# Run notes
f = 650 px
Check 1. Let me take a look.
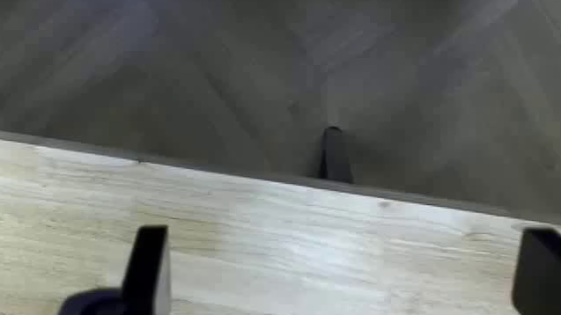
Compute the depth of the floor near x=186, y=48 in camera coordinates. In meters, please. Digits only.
1.27
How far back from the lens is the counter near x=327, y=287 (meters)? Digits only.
0.63
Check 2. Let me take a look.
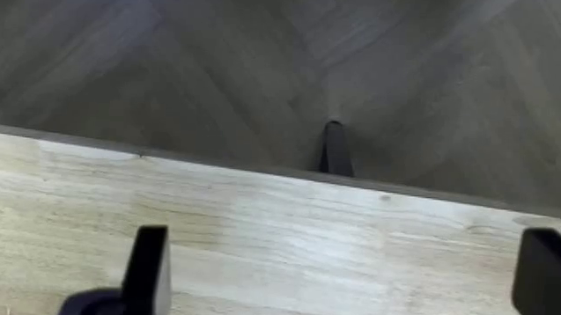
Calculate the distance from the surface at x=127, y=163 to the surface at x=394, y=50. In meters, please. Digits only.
0.77
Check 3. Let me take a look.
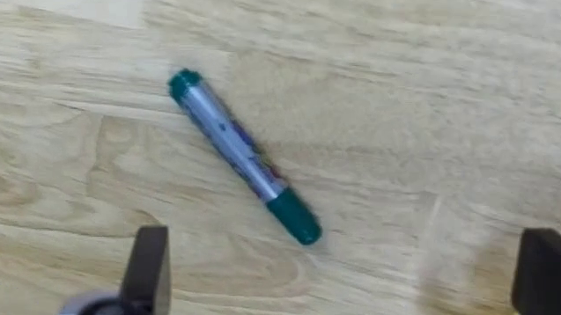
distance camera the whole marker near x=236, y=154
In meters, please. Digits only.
0.35
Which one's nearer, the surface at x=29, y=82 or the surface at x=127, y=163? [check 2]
surface at x=127, y=163
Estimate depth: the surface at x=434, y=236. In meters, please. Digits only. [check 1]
0.62
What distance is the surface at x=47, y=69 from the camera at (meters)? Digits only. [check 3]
0.37
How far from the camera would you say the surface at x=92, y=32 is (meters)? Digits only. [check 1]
1.26
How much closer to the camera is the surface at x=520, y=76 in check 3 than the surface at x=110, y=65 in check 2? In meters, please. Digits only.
0.94
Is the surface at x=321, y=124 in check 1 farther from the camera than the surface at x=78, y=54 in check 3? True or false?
True.
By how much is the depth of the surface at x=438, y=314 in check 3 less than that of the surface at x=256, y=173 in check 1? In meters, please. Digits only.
0.24
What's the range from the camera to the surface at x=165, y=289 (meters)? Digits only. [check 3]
0.14
